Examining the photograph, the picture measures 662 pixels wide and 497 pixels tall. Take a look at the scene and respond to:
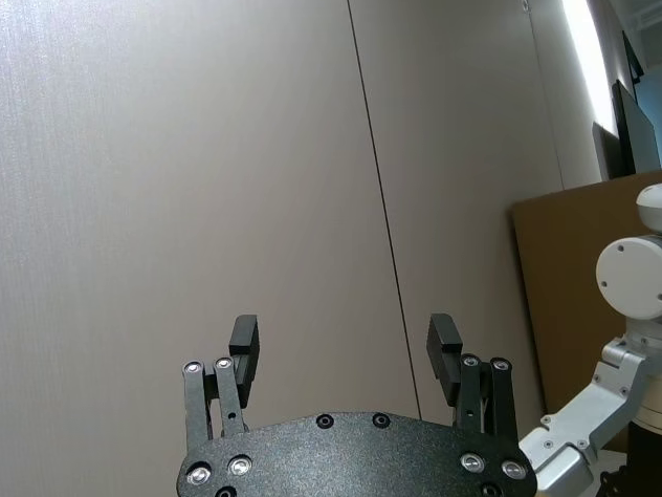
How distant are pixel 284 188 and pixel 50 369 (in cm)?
27.0

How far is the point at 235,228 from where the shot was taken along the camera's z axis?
399 millimetres

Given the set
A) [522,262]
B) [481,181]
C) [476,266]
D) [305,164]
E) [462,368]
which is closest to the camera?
[462,368]

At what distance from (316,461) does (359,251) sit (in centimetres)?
41.7

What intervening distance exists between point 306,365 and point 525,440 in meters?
0.221

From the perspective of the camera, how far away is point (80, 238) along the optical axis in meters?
0.300

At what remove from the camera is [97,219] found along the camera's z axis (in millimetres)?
311

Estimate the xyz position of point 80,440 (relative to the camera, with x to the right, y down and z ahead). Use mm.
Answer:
(-174, 133, 282)

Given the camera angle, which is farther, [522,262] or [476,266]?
[522,262]

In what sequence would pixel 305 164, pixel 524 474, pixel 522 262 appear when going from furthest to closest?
pixel 522 262, pixel 305 164, pixel 524 474

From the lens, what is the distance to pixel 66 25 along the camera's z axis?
314mm

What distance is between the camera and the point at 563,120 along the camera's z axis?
4.448 feet

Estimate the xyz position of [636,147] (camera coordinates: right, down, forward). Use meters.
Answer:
(1.478, -0.490, 1.979)

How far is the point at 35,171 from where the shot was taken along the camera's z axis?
28.5cm

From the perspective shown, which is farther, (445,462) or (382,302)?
(382,302)

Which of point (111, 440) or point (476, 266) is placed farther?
point (476, 266)

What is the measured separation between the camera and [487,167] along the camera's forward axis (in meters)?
0.858

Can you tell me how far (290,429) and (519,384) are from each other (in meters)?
0.830

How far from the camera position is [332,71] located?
1.781ft

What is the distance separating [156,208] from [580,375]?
0.842m

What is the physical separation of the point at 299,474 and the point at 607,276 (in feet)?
0.934

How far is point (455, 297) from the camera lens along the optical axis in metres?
0.690

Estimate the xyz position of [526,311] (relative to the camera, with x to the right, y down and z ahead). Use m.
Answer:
(0.430, 0.139, 0.903)
